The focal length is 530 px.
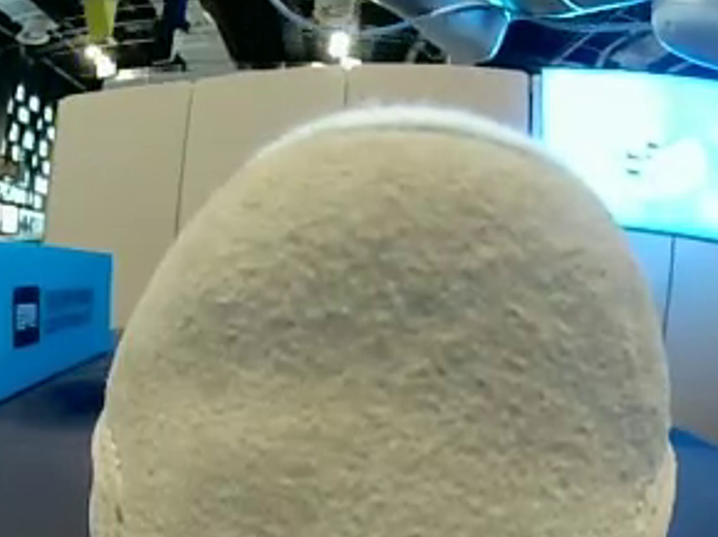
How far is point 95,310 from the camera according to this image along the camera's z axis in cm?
61.8

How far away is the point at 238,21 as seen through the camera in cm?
520.9

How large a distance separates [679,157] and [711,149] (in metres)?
0.14

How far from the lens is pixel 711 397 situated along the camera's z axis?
213.9cm

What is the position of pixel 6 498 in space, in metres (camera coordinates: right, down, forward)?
(-0.179, 0.102, 0.199)

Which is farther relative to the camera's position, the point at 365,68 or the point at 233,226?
the point at 365,68

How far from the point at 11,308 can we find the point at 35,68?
23.233 feet

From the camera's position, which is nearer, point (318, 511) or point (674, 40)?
point (318, 511)

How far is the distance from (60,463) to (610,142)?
6.616ft

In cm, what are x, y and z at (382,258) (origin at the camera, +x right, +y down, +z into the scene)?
(0.2, -0.1, 4.7)

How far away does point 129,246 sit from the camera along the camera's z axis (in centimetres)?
243.8

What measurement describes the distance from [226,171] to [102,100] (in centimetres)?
85.1

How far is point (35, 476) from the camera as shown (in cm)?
23.3

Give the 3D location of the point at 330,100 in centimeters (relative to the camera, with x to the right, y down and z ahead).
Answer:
(-13.1, -79.5, 236.1)

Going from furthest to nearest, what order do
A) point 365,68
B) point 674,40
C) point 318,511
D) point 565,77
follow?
point 365,68, point 565,77, point 674,40, point 318,511

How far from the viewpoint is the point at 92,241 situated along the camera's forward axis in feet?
7.99

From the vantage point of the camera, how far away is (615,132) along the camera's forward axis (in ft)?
5.91

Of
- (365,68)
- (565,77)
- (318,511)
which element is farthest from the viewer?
(365,68)

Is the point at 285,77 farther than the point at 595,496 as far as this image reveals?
Yes

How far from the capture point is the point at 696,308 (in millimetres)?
2192

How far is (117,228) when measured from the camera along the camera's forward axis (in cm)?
243.8

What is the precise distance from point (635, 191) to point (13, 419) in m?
1.95

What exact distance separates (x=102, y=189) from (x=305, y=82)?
112.1 centimetres
